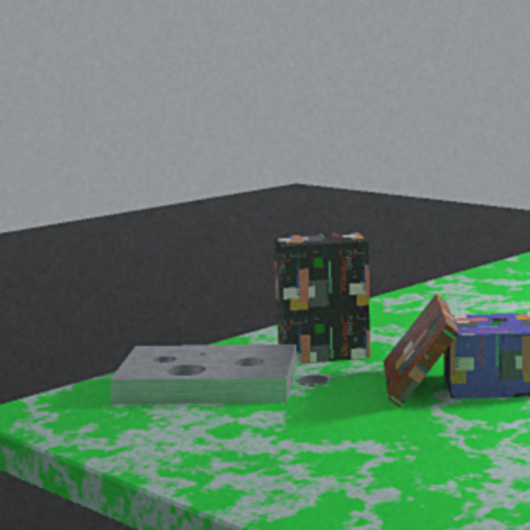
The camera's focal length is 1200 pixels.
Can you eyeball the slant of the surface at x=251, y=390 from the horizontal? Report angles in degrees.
90 deg.
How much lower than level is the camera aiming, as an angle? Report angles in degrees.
12 deg.
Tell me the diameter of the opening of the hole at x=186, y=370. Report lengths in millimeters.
31 mm.
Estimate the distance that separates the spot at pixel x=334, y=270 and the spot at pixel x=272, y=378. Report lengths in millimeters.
132 mm.
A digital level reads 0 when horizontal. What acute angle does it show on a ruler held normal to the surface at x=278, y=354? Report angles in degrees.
90 deg.
